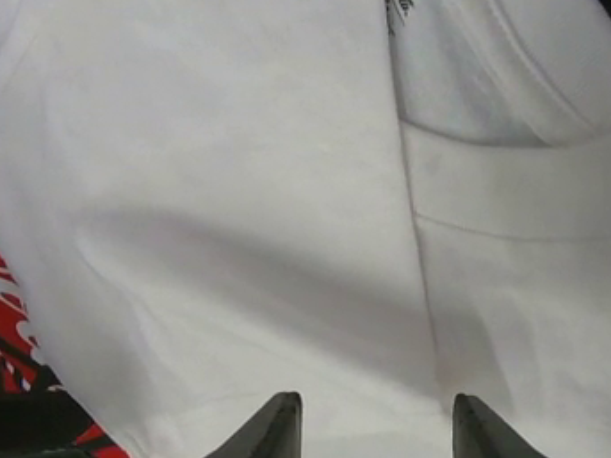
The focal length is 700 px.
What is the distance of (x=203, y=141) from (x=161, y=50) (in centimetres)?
3.1

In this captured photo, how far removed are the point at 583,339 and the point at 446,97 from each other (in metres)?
0.07

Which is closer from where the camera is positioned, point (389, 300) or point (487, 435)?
point (487, 435)

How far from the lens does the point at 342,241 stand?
21.1 cm

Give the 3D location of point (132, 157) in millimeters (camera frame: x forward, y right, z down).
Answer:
(253, -59, -24)

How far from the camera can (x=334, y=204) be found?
208mm

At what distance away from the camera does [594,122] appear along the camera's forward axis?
0.16 metres

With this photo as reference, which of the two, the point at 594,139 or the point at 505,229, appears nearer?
the point at 594,139

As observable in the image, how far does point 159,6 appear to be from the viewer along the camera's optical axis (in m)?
0.23

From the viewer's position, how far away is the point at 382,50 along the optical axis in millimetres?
185

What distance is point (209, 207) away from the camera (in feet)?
0.79

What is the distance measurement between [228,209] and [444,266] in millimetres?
77

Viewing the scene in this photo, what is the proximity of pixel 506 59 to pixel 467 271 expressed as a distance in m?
0.06

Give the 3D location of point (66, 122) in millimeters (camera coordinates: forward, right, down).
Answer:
(266, -85, -37)

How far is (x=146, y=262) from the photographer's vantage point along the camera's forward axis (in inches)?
10.47

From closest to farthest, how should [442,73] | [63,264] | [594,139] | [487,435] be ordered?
[487,435]
[594,139]
[442,73]
[63,264]

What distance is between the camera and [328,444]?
0.24 m

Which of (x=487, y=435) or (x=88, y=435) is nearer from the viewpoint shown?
(x=487, y=435)

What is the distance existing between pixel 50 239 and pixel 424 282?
167 millimetres

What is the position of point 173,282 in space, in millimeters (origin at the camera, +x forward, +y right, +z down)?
(261, -47, 20)

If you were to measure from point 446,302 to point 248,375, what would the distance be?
92 mm

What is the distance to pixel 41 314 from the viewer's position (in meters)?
0.31

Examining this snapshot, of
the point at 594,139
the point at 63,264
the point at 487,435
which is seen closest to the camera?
the point at 487,435
